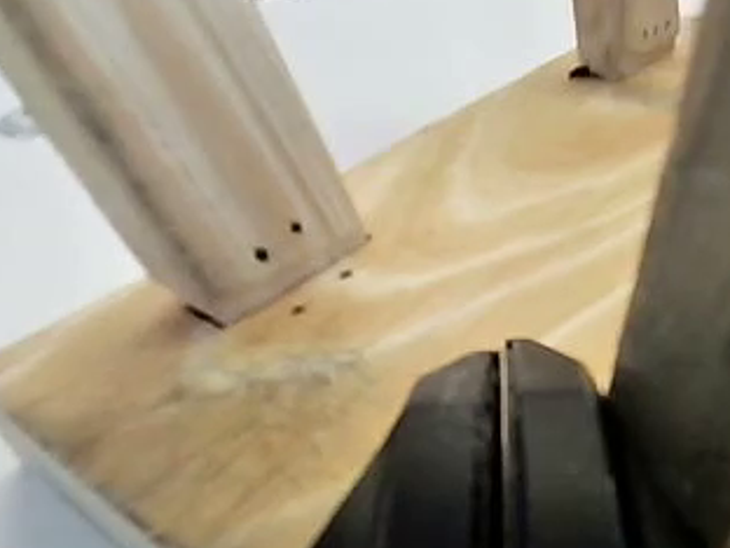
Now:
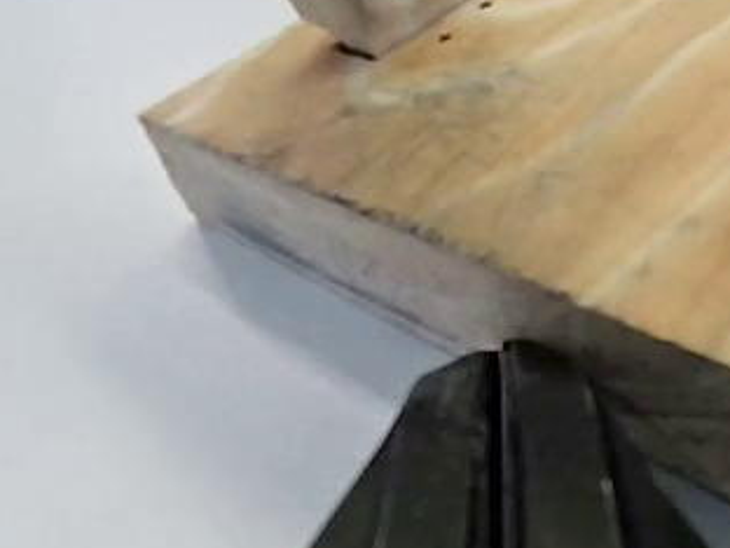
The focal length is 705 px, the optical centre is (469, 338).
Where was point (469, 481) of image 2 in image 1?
on the gripper
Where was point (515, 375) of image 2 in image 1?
on the gripper
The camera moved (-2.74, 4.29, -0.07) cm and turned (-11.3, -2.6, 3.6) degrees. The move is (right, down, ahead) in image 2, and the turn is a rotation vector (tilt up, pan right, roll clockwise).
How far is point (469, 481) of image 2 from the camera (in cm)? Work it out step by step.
Match in image 1: it moves with the camera, so can't triangulate
Estimated depth ~ 6.7 cm
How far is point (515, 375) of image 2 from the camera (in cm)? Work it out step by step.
Match in image 1: it moves with the camera, so can't triangulate
Estimated depth ~ 8.0 cm
